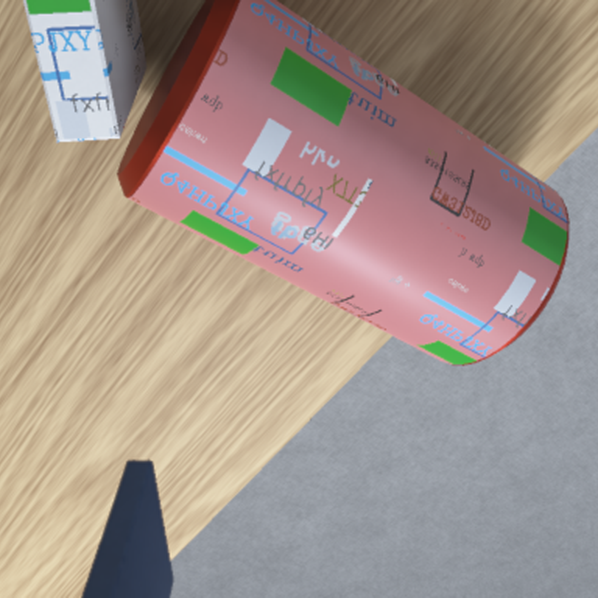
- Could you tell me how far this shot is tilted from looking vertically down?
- Roughly 33°
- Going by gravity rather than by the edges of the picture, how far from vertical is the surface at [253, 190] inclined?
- Roughly 84°
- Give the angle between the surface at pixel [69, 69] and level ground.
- Roughly 0°
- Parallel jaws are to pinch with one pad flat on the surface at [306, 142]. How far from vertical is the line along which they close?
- Roughly 24°
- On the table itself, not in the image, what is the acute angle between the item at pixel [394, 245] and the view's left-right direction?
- Roughly 33°
